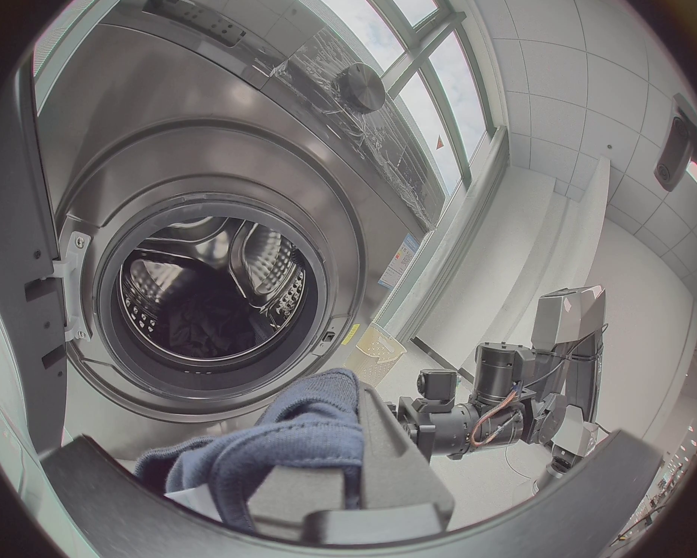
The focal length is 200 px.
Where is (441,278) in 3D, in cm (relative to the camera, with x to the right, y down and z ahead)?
(93.5, -0.4, 185.9)

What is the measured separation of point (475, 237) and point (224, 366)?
252.4 centimetres

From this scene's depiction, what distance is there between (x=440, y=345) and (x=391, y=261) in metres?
2.104

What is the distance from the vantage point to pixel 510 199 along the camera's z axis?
72.34 inches

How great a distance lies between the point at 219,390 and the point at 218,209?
0.951ft

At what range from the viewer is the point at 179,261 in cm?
36.7

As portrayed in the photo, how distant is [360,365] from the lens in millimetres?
654

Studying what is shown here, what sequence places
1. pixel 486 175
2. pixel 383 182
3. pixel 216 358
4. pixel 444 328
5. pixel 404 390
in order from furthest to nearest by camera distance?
pixel 444 328
pixel 486 175
pixel 404 390
pixel 216 358
pixel 383 182

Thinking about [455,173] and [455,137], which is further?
[455,173]

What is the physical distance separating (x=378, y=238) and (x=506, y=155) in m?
2.758

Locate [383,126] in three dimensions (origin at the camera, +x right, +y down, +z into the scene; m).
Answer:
(0.044, -0.195, 0.211)

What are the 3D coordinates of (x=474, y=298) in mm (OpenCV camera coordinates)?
(1392, 215, 1938)

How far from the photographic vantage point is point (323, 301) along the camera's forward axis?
310mm

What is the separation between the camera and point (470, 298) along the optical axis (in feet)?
6.431

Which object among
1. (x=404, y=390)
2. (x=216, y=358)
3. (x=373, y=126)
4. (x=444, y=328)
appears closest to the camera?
(x=373, y=126)

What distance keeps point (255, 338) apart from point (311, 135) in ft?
1.340

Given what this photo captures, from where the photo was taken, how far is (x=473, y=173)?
166.2cm

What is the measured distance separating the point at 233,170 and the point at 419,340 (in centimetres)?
240.1

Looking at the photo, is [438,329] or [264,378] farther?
[438,329]

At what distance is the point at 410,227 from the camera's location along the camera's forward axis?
34.3 cm

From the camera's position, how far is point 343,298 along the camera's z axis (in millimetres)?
337

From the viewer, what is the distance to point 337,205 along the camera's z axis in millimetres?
240

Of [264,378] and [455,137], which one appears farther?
[455,137]
